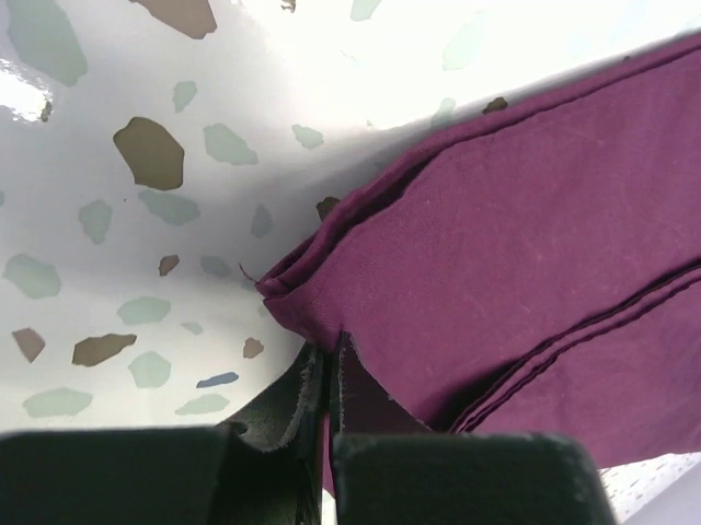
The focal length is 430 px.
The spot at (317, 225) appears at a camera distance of 14.7 centimetres.
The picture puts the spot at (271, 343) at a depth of 17.0 centimetres.
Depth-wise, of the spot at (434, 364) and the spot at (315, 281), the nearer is the spot at (315, 281).
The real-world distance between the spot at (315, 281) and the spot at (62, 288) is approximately 7.6 centimetres.
